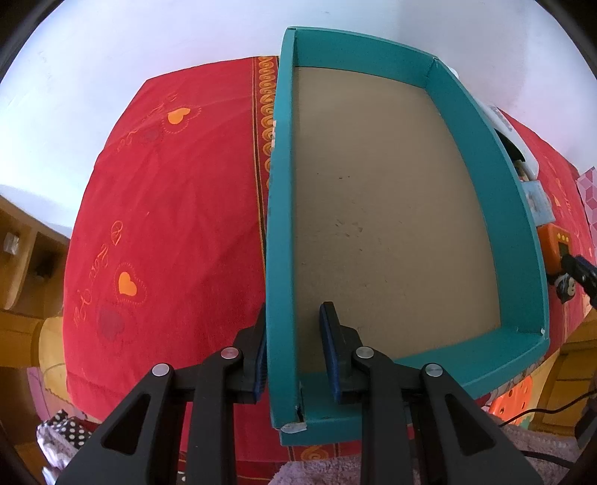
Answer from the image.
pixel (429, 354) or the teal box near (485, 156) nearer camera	Pixel (429, 354)
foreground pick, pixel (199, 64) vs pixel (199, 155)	Pixel (199, 155)
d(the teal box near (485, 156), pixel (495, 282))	110 millimeters
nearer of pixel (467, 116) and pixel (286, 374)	Pixel (286, 374)
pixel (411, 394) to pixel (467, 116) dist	239 millimeters
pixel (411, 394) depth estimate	61 millimeters
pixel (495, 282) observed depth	140 millimeters
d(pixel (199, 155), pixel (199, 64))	184 millimeters
